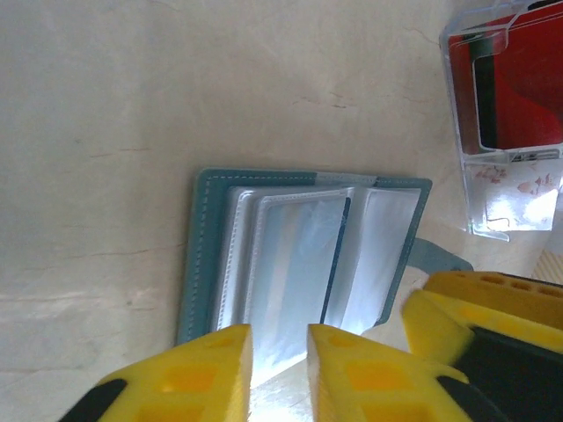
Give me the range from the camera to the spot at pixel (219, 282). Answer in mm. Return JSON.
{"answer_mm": 130}
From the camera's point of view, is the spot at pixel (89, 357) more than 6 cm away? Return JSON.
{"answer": true}
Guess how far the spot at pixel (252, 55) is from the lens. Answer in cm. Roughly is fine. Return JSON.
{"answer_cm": 12}
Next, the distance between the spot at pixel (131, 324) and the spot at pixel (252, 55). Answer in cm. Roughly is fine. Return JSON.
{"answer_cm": 10}
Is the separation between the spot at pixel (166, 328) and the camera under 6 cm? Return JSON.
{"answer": false}
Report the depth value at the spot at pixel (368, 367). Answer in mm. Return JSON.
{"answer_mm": 70}
